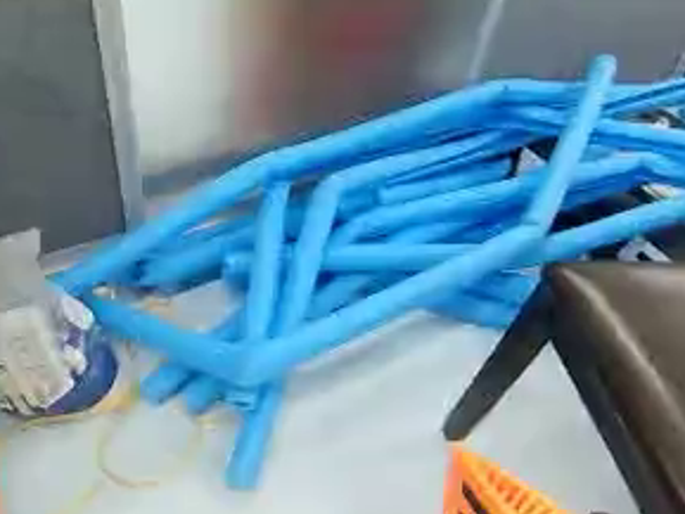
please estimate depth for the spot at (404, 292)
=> 102.7 centimetres
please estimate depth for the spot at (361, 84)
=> 131.5 centimetres
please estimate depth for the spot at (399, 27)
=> 128.2 centimetres
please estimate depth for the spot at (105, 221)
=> 113.1 centimetres
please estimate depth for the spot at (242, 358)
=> 88.4 centimetres
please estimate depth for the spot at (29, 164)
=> 96.5 centimetres
